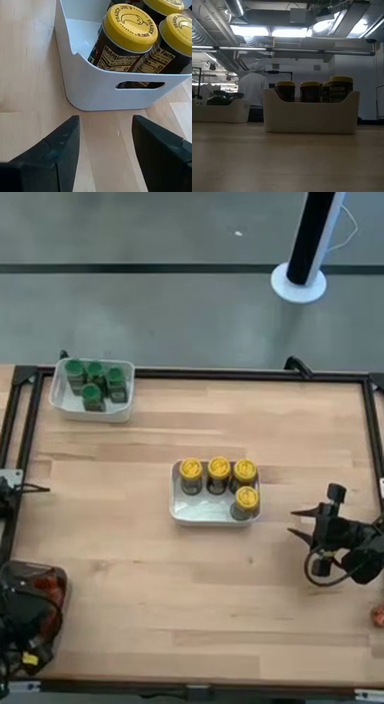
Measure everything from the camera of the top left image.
Forward distance along the gripper's axis, fingertips to the white tray located at 76,82? Answer in inches. Return JSON.
Answer: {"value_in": 3.7}
Lateral offset, tool tip to the white tray located at 76,82? Answer in inches. Return JSON. Positive means right.
Answer: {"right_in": -0.9}
